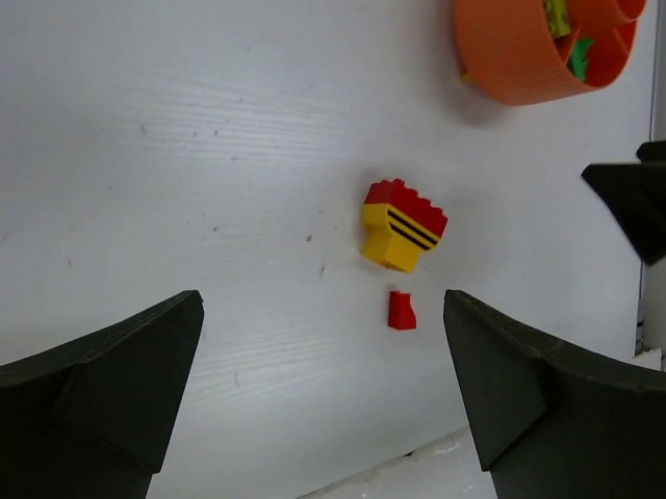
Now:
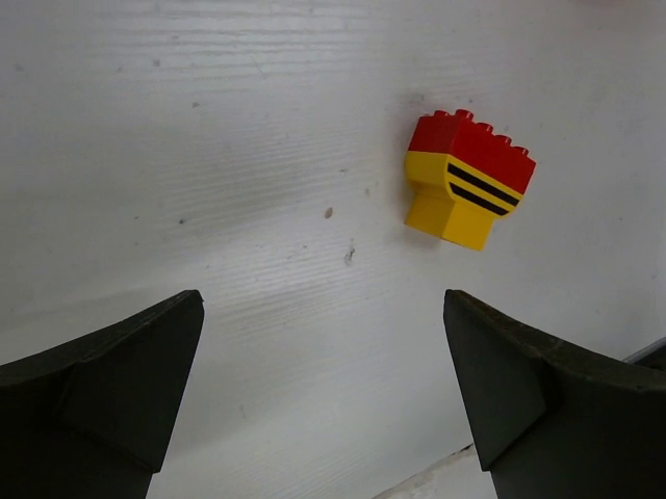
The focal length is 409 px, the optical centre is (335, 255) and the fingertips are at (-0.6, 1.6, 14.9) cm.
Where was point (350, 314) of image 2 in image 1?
[319, 315]
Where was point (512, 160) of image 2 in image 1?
[431, 214]
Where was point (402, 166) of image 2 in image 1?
[359, 214]
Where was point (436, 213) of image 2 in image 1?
[380, 244]
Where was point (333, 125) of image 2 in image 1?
[315, 182]
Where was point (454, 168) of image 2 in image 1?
[392, 213]
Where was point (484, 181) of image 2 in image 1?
[412, 225]
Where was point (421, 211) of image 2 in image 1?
[371, 245]
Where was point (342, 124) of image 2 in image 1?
[321, 182]
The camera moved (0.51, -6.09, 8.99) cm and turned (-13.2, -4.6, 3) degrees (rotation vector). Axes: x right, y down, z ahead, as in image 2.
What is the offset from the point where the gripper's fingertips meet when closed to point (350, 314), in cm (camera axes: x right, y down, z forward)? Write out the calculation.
Same point in image 1: (319, 315)
Lens distortion: small
Corrected for the turn = (319, 315) rotated by (13.2, 4.6, -3) degrees = (353, 220)
Shift in y = 220 - 314 = -94 px
Pixels from centre = 220 - 255 = -35 px
Depth = (focal length * move down - pixels from centre * move ahead) / shift = (409 * (-6.09) - (-35) * 8.99) / (-94) = (-2490.81 - (-314.65)) / (-94) = -2176.16 / (-94) = 23.2 cm
Right of the camera = (x - centre x) * depth / focal length = (350 - 335) * 23.2 / 409 = 0.9 cm
Down from the camera = (y - centre y) * depth / focal length = (314 - 255) * 23.2 / 409 = 3.3 cm
From the fingertips = (right, down, depth) - fingertips = (0.9, 3.3, 23.2) - (-0.6, 1.6, 14.9) = (1.5, 1.7, 8.3) cm
Between the fingers? no
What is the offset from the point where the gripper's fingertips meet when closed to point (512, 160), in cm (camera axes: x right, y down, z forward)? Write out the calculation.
Same point in image 1: (431, 214)
Lens distortion: small
Corrected for the turn = (431, 214) rotated by (13.2, 4.6, -3) degrees = (468, 106)
Shift in y = 106 - 160 = -54 px
Pixels from centre = 106 - 255 = -149 px
Depth = (focal length * move down - pixels from centre * move ahead) / shift = (409 * (-6.09) - (-149) * 8.99) / (-54) = (-2490.81 - (-1339.51)) / (-54) = -1151.3 / (-54) = 21.3 cm
Right of the camera = (x - centre x) * depth / focal length = (512 - 335) * 21.3 / 409 = 9.2 cm
Down from the camera = (y - centre y) * depth / focal length = (160 - 255) * 21.3 / 409 = -4.9 cm
From the fingertips = (right, down, depth) - fingertips = (9.2, -4.9, 21.3) - (-0.6, 1.6, 14.9) = (9.8, -6.5, 6.4) cm
Between the fingers? no
